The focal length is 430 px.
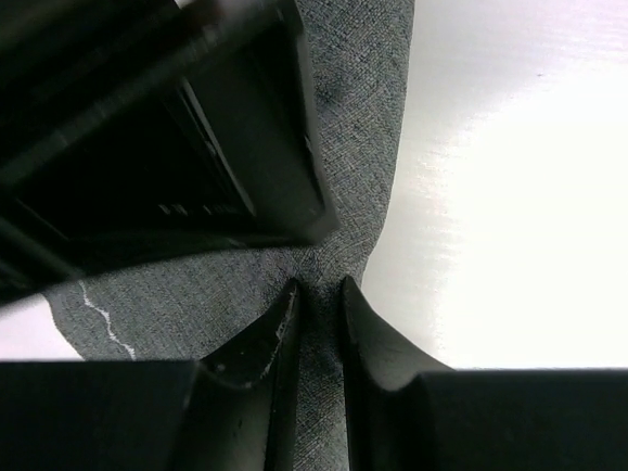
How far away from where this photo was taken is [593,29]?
0.143 metres

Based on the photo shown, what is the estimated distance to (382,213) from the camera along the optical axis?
0.148 metres

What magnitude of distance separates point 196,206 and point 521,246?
0.118 metres

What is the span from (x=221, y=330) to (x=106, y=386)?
0.146 m

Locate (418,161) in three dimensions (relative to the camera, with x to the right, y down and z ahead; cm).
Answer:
(3.9, -2.8, 15.9)

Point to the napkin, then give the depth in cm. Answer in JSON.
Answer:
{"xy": [361, 102], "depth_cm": 14.1}

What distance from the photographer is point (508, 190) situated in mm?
153

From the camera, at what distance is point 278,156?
4.04 inches

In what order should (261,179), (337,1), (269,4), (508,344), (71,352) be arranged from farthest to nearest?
(71,352) → (508,344) → (337,1) → (261,179) → (269,4)

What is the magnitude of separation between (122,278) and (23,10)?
13.1 cm

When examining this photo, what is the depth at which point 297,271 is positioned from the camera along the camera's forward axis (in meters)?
0.142

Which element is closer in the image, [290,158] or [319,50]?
[290,158]

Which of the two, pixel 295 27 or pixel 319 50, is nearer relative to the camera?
pixel 295 27

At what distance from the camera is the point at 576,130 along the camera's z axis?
0.481 feet

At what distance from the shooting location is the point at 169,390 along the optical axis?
1.32 inches

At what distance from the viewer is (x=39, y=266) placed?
2.95 inches

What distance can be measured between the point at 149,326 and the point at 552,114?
0.589ft

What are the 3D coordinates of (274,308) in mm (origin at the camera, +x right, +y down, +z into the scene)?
(-10, 20, 115)
